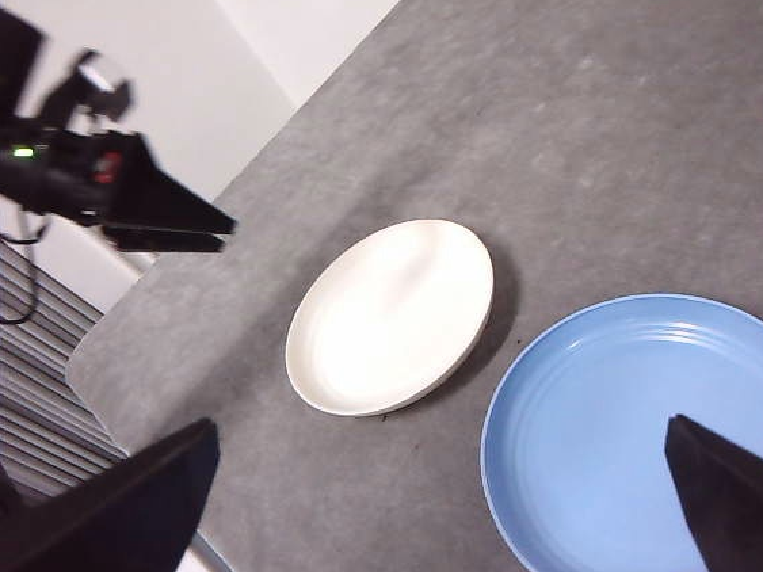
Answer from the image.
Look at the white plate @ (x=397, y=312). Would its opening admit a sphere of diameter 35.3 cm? No
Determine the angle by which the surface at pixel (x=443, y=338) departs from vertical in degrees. 86°
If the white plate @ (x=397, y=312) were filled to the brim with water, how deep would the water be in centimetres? 1.8 cm
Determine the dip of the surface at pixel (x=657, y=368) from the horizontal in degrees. 6°
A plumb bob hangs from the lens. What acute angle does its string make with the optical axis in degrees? 50°
